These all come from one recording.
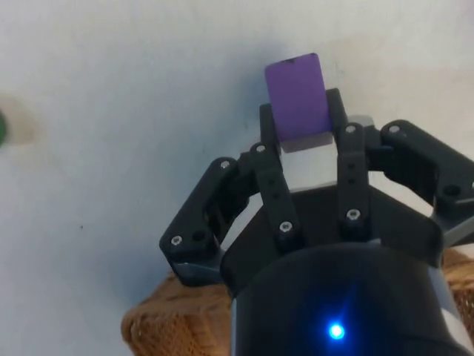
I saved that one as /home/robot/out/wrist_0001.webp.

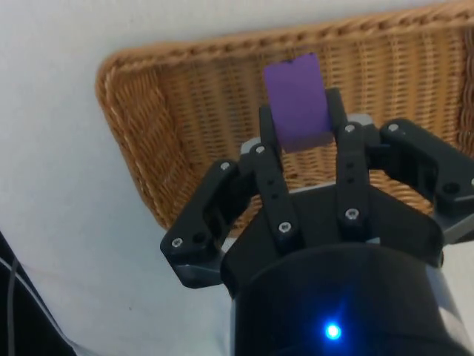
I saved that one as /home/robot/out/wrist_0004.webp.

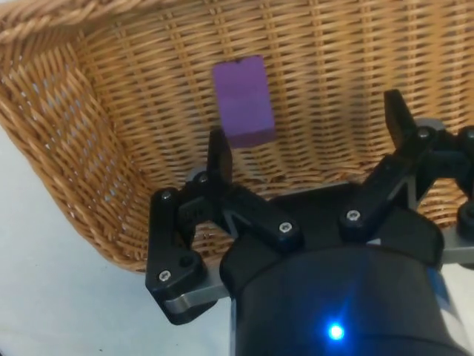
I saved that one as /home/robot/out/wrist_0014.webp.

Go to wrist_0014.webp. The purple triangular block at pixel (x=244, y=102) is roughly three centimetres across.
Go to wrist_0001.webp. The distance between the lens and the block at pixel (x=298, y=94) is twenty centimetres.
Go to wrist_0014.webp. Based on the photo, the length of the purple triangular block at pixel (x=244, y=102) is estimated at five centimetres.
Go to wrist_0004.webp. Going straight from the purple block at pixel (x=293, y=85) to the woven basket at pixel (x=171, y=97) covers twenty centimetres.
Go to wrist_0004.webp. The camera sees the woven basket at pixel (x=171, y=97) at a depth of thirty-eight centimetres.
